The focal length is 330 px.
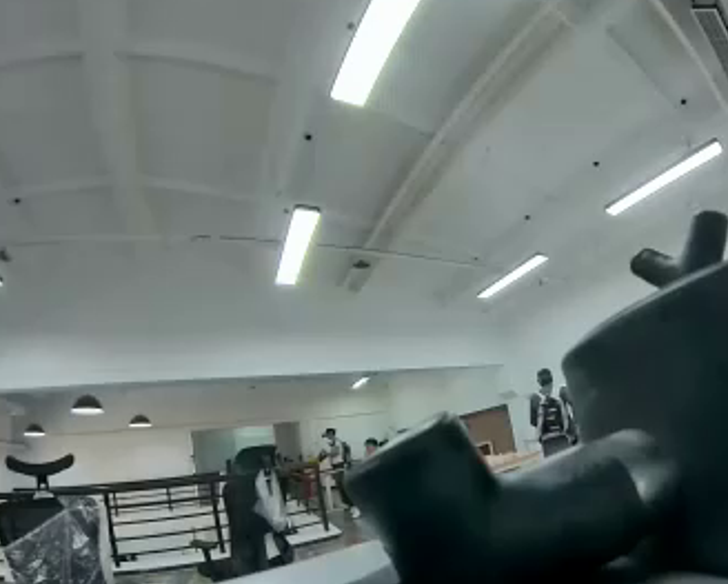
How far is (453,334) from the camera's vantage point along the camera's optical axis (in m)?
5.320

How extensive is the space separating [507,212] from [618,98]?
1686 millimetres

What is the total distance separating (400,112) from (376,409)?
4963 mm

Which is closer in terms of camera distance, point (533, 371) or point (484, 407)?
point (533, 371)

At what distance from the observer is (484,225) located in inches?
151.60

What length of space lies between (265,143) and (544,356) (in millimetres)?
4642

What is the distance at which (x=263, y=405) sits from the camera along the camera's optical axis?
19.085 feet

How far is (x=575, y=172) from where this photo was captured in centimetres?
293.7

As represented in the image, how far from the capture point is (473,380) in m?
6.043

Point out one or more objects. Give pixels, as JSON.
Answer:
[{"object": "spout", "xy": [527, 487]}]

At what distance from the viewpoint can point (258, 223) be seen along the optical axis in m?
3.945

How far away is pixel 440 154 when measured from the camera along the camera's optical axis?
9.981 feet

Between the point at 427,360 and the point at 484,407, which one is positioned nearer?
the point at 427,360

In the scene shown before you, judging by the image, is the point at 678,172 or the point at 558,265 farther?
the point at 558,265

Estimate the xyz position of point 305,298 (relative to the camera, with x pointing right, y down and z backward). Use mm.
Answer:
(-810, 84, -4805)

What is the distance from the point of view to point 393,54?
2270mm

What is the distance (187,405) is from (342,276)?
3985 millimetres

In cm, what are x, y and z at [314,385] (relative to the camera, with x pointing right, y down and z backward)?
(-94.5, 165.2, -607.7)
